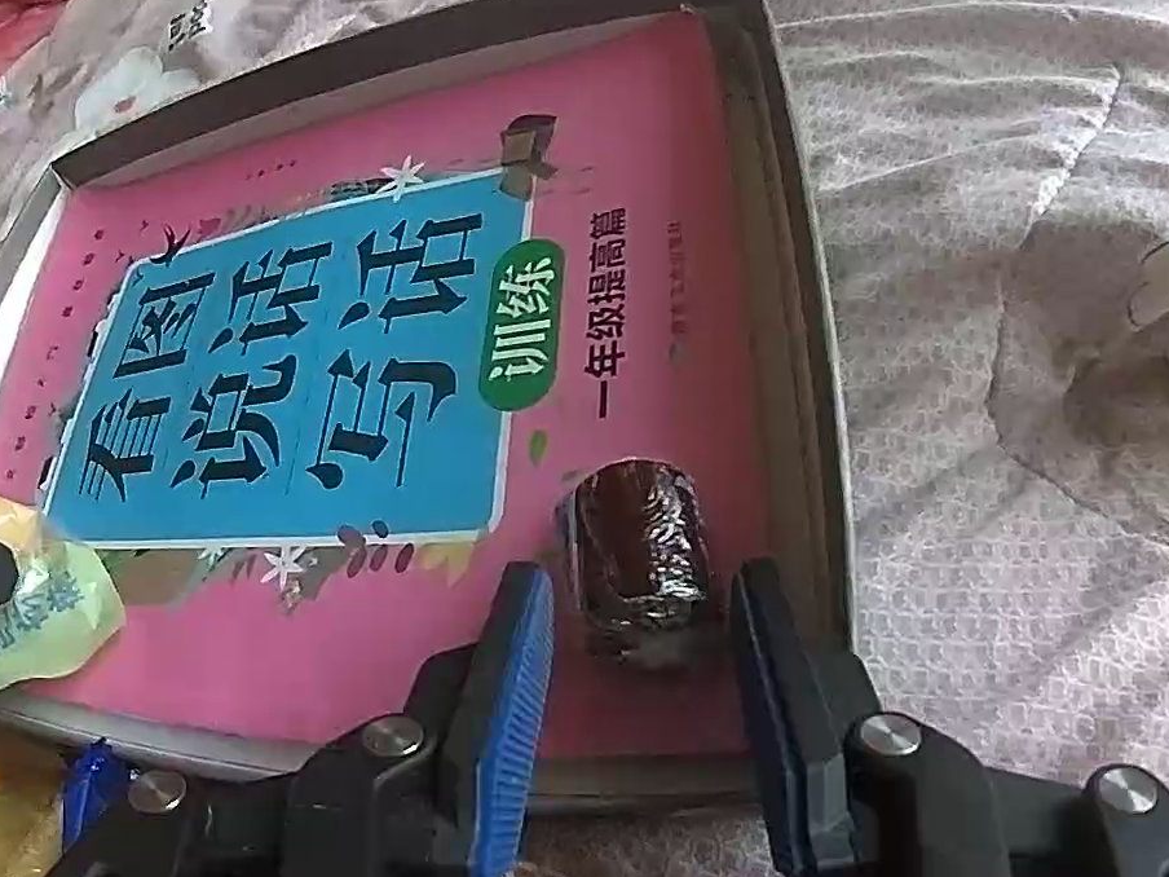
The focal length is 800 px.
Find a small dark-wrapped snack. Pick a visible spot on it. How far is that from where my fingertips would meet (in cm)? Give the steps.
Where the fingertips would meet: at (655, 597), depth ≈ 12.9 cm
Small dark-wrapped snack: at (645, 593), depth ≈ 12.5 cm
Forward = object depth − fingertip depth = 12.5 − 12.9 = -0.4 cm
Right of the fingertips ≈ -0.2 cm
Down from the fingertips ≈ -0.2 cm
Distance = √(forward² + right² + down²) = √((-0.4)² + (-0.2)² + (-0.2)²) = 0.5 cm
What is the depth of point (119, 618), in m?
0.172
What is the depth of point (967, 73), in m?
0.209
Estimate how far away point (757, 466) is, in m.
0.160
